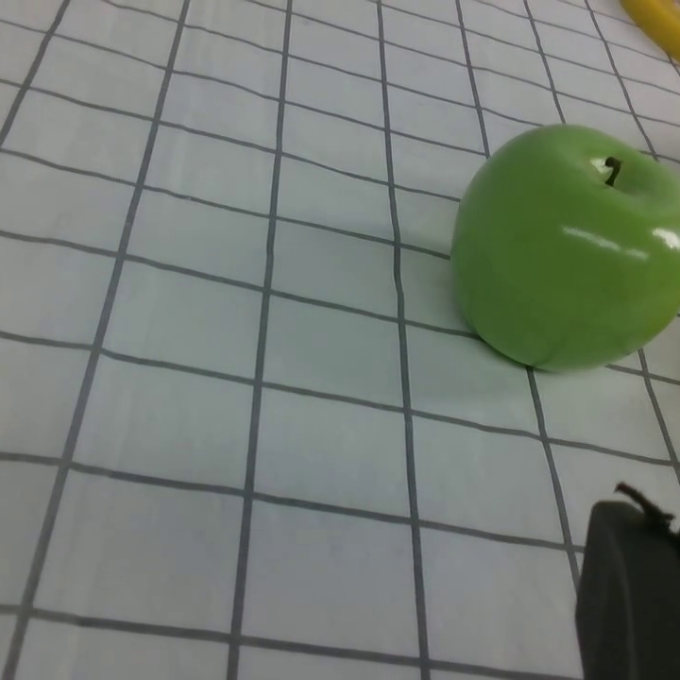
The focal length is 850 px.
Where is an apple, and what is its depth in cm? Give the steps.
Pixel: (576, 237)
Edges: (517, 361), (625, 145)
Size in pixels = √((625 − 517)² + (361 − 145)²) = 241 px
True size ≈ 7.7 cm
Depth = focal length × true size / size in pixels = 850 × 7.7 / 241 = 27.2 cm
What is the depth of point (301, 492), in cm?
23.4
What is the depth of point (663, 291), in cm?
26.1
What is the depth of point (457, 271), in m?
0.289
